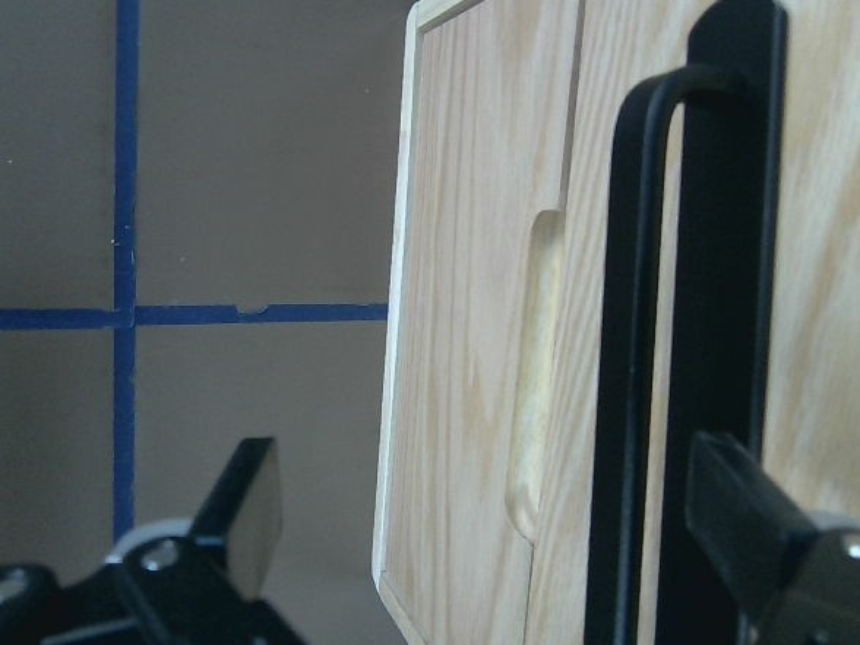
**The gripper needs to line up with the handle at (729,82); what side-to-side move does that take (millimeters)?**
Lining my fingers up with the handle at (729,82) takes a sideways move of 59 mm to the right.

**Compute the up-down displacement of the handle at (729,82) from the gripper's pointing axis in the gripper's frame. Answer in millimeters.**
The gripper-frame vertical offset from the gripper line to the handle at (729,82) comes out to 86 mm up.

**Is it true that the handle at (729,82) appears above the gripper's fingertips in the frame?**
Yes.

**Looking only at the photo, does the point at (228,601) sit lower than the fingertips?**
Yes.

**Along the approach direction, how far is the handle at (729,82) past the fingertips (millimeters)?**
Along the gripper's pointing direction, the handle at (729,82) lies ahead of the fingertips by 23 mm.

